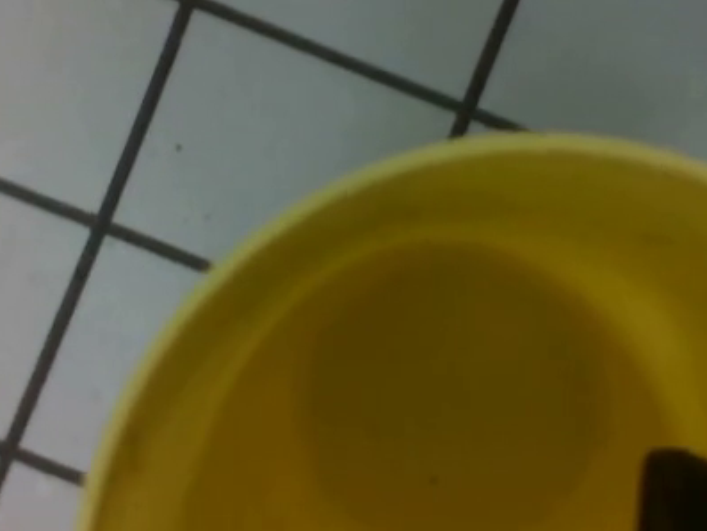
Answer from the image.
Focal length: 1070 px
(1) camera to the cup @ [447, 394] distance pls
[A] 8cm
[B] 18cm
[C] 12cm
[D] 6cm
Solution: [B] 18cm
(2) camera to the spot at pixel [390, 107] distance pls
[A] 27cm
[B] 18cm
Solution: [B] 18cm
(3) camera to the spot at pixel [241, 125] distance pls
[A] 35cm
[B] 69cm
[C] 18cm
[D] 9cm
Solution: [C] 18cm
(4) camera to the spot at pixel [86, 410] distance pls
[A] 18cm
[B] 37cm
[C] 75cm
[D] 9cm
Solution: [A] 18cm
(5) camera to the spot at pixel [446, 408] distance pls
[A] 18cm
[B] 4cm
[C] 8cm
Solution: [A] 18cm
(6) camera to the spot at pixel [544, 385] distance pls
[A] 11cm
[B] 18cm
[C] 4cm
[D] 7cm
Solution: [B] 18cm
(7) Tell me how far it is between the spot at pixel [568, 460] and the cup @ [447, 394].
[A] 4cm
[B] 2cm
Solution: [B] 2cm
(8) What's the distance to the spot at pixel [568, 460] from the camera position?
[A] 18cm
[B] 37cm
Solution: [A] 18cm
